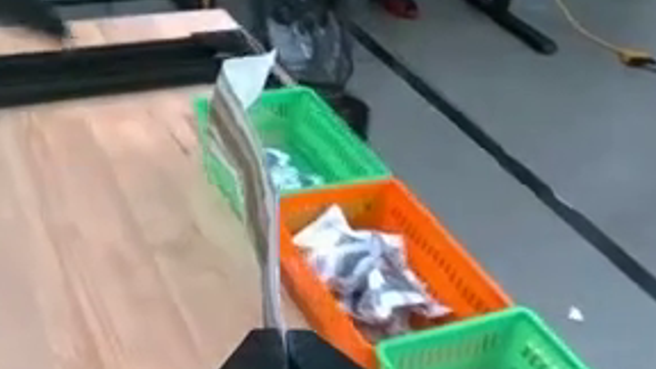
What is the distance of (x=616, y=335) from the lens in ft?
6.061

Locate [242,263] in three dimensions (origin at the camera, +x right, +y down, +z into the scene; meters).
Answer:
(-0.065, 0.059, 0.554)

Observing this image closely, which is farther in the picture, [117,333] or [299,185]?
[299,185]

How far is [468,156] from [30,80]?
1.876 meters

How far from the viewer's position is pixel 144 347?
0.468 meters

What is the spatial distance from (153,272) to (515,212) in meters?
1.813

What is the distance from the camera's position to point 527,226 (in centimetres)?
217.0

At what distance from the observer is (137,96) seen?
734 mm

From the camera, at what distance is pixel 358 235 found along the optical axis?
0.539 metres

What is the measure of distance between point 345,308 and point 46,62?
44.5 cm

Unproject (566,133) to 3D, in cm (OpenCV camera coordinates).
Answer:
(79.5, -17.0, 266.4)

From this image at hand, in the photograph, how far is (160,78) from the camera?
2.471 feet

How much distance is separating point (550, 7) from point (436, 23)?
0.637m

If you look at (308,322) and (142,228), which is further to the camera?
(142,228)

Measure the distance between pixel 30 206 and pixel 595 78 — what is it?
283.3cm

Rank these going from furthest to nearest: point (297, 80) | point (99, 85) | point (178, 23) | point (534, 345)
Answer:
point (297, 80), point (178, 23), point (99, 85), point (534, 345)

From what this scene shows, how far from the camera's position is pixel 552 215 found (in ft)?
7.335

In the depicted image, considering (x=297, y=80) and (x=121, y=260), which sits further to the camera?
(x=297, y=80)

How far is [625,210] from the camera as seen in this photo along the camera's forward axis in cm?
232.3

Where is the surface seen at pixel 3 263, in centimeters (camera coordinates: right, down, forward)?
(-23.6, 5.6, 50.7)

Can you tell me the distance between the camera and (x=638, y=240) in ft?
7.212

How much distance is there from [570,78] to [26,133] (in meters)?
2.695

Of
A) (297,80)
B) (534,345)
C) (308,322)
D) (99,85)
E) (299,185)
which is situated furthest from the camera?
(297,80)
